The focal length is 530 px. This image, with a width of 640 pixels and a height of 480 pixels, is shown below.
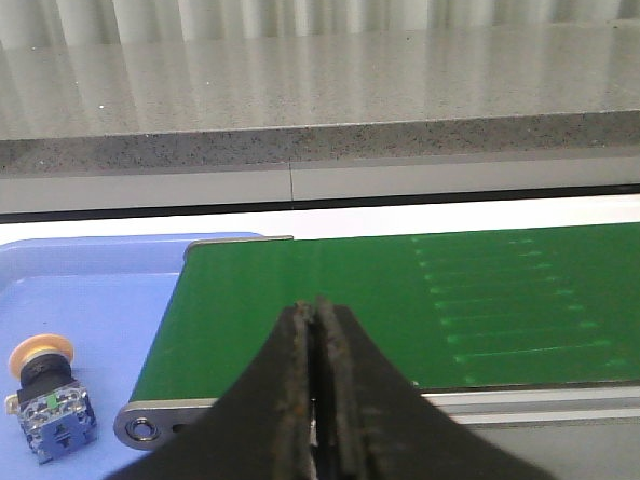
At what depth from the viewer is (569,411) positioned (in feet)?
0.843

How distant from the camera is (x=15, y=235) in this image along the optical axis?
54.2 centimetres

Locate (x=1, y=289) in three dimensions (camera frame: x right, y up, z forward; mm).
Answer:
(-270, -42, 450)

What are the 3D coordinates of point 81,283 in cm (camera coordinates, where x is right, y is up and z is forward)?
(-20.5, -3.7, 45.7)

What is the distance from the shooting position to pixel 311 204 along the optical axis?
0.577 m

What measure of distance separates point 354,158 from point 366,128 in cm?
3.4

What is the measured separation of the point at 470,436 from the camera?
0.070m

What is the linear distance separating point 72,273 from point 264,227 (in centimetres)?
18.2

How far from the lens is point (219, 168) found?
0.550 meters

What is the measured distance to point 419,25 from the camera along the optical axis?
3.268ft

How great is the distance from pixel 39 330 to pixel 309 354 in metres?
0.372

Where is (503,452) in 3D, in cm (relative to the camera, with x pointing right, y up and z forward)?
(2.2, -2.6, 6.6)

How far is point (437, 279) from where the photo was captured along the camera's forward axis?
329 millimetres

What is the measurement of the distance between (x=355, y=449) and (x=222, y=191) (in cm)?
51.6

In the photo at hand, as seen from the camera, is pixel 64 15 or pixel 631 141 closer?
pixel 631 141

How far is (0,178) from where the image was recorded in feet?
1.806

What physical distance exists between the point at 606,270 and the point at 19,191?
548mm

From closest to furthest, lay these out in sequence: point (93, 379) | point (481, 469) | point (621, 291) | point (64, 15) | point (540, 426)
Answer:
point (481, 469) < point (540, 426) < point (621, 291) < point (93, 379) < point (64, 15)

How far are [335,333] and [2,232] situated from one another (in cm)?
55.6

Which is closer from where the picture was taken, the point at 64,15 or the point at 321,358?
the point at 321,358

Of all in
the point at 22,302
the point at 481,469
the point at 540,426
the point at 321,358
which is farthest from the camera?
the point at 22,302

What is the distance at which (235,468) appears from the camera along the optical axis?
61mm

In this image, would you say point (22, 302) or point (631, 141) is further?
point (631, 141)
